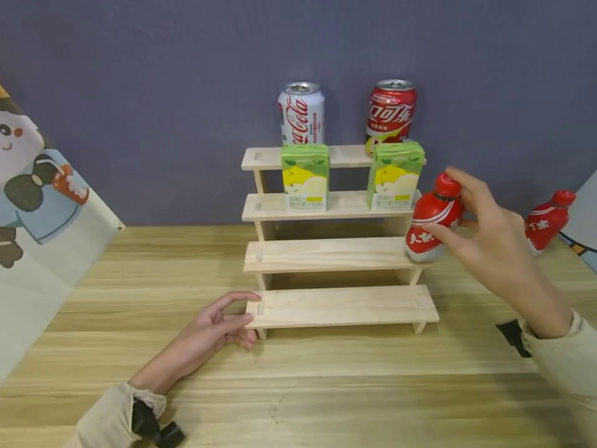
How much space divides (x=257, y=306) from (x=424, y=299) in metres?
0.265

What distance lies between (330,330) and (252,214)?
24.4cm

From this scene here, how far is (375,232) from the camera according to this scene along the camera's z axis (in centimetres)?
62.7

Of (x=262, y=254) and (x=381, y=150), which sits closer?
(x=381, y=150)

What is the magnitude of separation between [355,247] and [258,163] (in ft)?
0.710

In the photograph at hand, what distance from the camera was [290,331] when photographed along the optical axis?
1.576 feet

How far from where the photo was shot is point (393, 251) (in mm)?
453

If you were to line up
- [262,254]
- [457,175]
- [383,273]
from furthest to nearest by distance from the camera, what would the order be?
1. [383,273]
2. [262,254]
3. [457,175]

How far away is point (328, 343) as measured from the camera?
458mm

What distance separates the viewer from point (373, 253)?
45.3cm

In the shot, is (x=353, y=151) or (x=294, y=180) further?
(x=353, y=151)

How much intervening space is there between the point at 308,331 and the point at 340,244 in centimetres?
16.7

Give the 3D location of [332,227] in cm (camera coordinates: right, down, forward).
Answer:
(7.7, 0.9, 64.6)

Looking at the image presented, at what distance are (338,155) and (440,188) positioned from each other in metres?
0.200

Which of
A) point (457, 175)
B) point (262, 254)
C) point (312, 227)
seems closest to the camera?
point (457, 175)

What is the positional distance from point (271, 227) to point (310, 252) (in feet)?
0.685

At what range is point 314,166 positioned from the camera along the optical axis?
1.302ft

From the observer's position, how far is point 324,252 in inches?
18.14

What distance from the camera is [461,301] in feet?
1.615

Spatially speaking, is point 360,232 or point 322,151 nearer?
point 322,151

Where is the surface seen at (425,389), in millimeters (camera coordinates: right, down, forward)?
(175, 254, 390)

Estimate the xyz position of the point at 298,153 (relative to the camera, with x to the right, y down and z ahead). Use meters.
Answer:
(0.001, -0.105, 0.388)

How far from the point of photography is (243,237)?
659 millimetres
